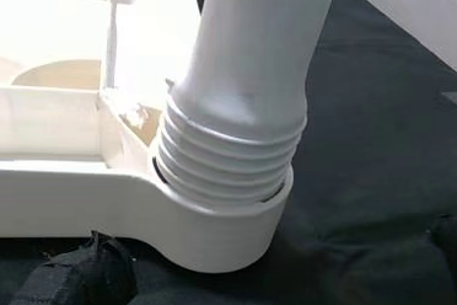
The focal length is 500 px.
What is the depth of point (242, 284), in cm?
21.1
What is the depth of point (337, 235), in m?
0.250
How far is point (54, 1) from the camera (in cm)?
36.8
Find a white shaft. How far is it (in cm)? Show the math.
Location: (236, 112)
Edge pixels: (200, 27), (310, 57)
Size in the image = sqrt((310 - 200)^2 + (57 - 27)^2) = 114 px
Actual size: about 3.7 cm
Depth = focal length * actual size / size in the image = 500 * 3.7 / 114 = 16.2 cm
